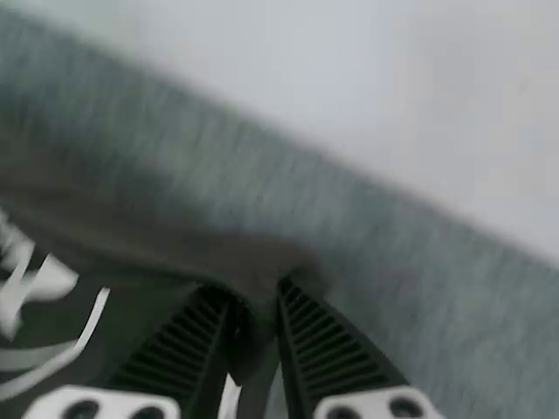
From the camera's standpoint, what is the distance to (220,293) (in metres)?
0.115

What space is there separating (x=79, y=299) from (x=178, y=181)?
0.096 m

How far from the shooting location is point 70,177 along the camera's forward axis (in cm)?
24.9

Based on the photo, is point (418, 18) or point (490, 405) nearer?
point (418, 18)

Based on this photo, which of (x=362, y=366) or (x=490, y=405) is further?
(x=490, y=405)

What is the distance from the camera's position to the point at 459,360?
0.282 meters

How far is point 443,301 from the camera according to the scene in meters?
0.297

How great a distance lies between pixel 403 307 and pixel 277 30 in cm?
20.7

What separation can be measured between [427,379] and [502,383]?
0.208ft

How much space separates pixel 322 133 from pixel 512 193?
0.498 feet

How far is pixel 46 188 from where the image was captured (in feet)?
0.766

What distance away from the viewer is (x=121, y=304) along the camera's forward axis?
0.219 m

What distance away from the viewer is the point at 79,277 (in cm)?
21.9

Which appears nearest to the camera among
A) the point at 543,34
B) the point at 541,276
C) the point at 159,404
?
the point at 159,404

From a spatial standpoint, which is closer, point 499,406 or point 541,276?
point 499,406

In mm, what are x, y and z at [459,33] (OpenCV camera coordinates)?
(95, -97, 218)

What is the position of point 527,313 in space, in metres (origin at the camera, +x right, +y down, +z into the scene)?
(0.193, 0.084, 0.317)

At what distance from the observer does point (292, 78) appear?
27.4 cm

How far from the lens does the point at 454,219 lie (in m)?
0.333

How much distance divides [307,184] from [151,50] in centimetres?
15.2

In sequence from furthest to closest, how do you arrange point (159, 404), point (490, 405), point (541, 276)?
point (541, 276) > point (490, 405) > point (159, 404)

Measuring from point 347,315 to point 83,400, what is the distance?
21.6 cm

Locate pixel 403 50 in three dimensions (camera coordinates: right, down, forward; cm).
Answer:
(6.8, -9.5, 23.5)
